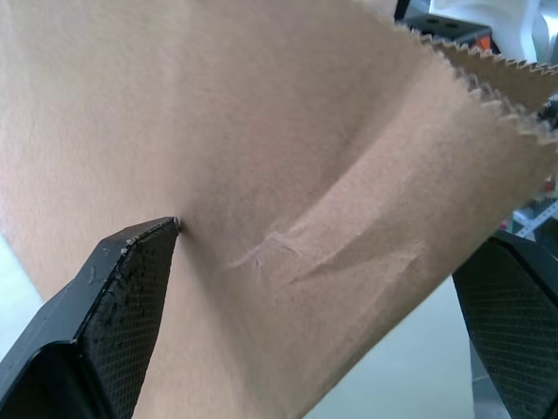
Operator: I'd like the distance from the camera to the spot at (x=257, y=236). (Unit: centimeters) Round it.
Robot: 8
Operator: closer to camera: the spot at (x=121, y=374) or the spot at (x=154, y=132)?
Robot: spot at (x=121, y=374)
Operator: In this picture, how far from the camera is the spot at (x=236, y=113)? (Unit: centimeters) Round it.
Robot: 8
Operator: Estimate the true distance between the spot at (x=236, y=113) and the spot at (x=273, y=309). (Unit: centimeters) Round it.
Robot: 4
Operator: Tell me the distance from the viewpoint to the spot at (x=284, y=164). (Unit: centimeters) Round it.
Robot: 8
